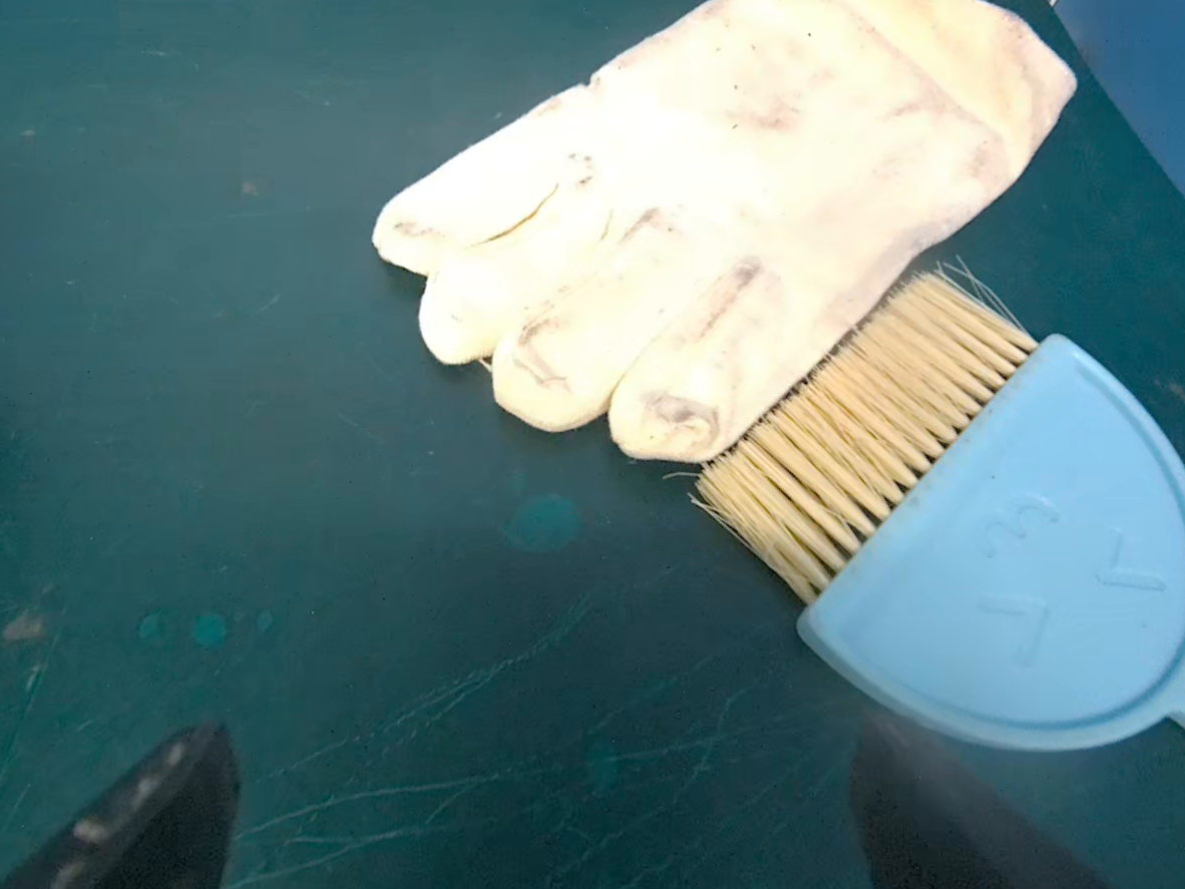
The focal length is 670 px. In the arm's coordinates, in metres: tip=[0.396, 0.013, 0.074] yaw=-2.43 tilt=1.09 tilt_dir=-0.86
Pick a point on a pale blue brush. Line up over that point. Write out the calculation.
Pale blue brush: pixel (1023, 593)
Where the gripper would land: (546, 836)
Error right in the picture ≈ 0.122 m
Error up in the picture ≈ 0.049 m
Picture right, in the arm's axes = (cos(yaw), sin(yaw)) = (cos(-2.43), sin(-2.43)) = (-0.757, -0.653)
Picture up, in the arm's axes = (-sin(yaw), cos(yaw)) = (0.653, -0.757)
Move = error right · picture right + error up · picture up = 0.122 · (-0.757, -0.653) + 0.049 · (0.653, -0.757) = (-0.060, -0.117) m
Goal = tip + move = (0.396, 0.013) + (-0.060, -0.117) = (0.336, -0.104) m
Length of the move = √((-0.060)² + (-0.117)²) = 0.131 m
Lined up before the move (within 0.02 m)? 0.131 ≥ 0.02, so no
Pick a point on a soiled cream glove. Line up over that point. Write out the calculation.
Soiled cream glove: pixel (712, 177)
Where the gripper would land: (546, 836)
Error right in the picture ≈ 0.061 m
Error up in the picture ≈ 0.189 m
Picture right, in the arm's axes = (cos(yaw), sin(yaw)) = (cos(-2.43), sin(-2.43)) = (-0.757, -0.653)
Picture up, in the arm's axes = (-sin(yaw), cos(yaw)) = (0.653, -0.757)
Move = error right · picture right + error up · picture up = 0.061 · (-0.757, -0.653) + 0.189 · (0.653, -0.757) = (0.077, -0.183) m
Goal = tip + move = (0.396, 0.013) + (0.077, -0.183) = (0.473, -0.170) m
Length of the move = √(0.077² + (-0.183)²) = 0.199 m
Lined up before the move (within 0.02 m)? 0.199 ≥ 0.02, so no
